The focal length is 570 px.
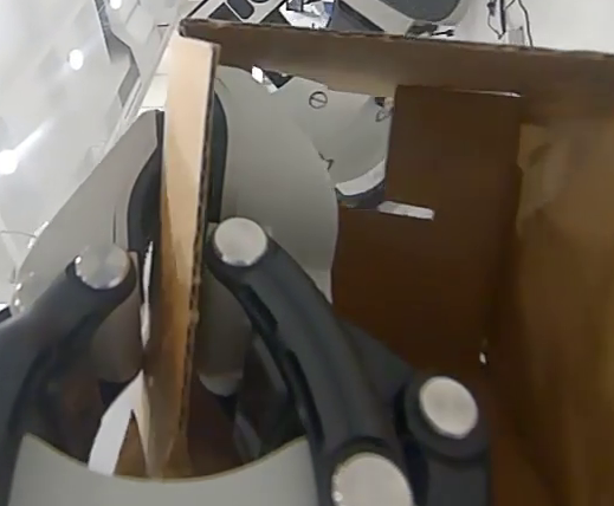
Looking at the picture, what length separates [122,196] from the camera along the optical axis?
10.2 centimetres

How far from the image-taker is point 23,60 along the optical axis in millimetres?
4783

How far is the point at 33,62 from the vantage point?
16.140 feet

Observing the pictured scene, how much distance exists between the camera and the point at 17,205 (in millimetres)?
4997

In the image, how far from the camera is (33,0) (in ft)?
15.63
